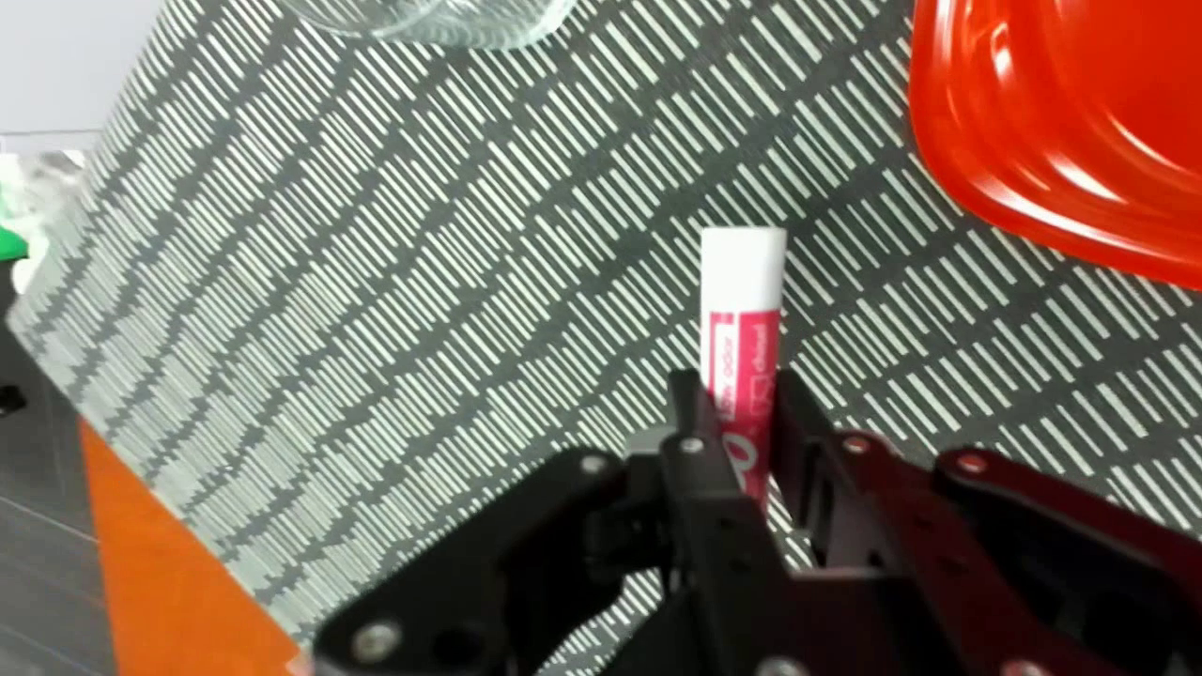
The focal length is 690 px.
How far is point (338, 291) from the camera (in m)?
0.329
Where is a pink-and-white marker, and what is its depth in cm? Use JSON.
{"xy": [742, 290], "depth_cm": 14.9}
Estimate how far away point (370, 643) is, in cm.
8.2
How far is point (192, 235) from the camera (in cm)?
34.7
